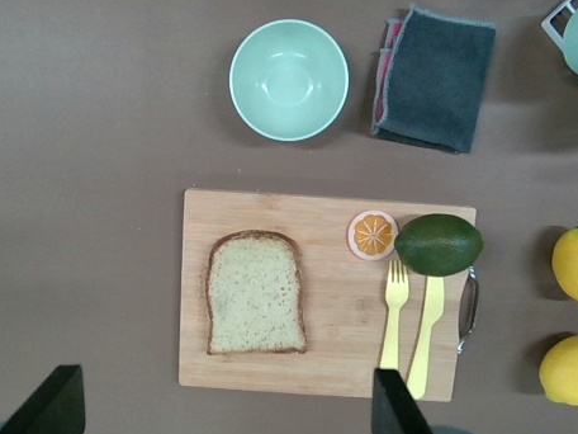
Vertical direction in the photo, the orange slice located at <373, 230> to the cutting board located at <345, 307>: down.
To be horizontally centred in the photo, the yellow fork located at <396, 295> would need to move left.
